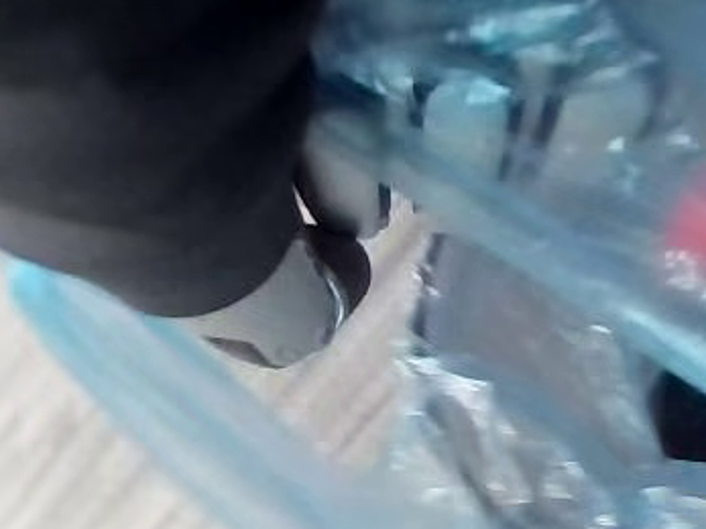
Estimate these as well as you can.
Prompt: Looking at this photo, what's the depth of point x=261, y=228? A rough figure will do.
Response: about 3 in

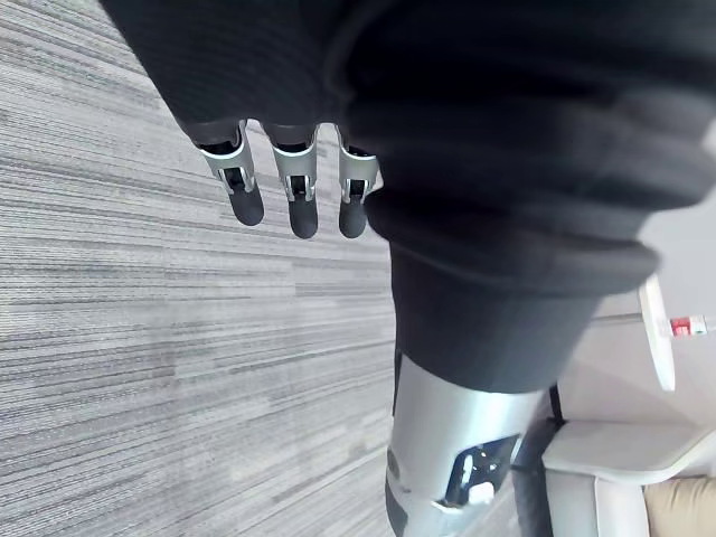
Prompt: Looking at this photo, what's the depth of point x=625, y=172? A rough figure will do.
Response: about 2 in

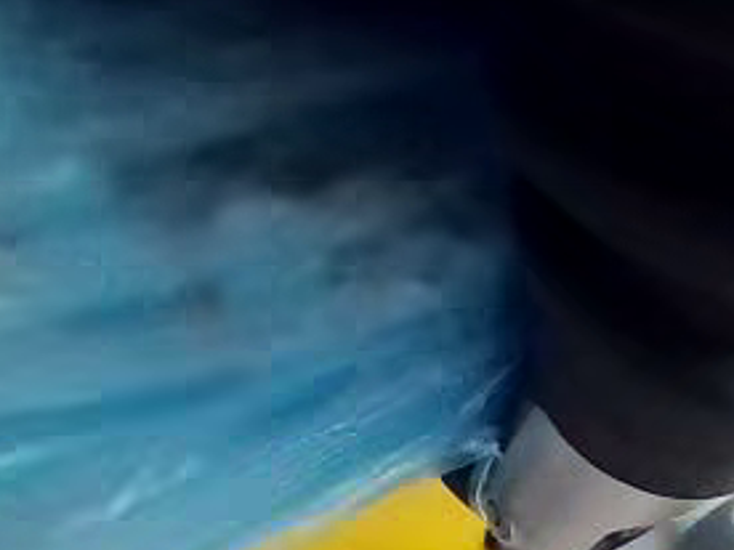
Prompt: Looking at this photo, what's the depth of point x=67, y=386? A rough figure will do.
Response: about 4 in

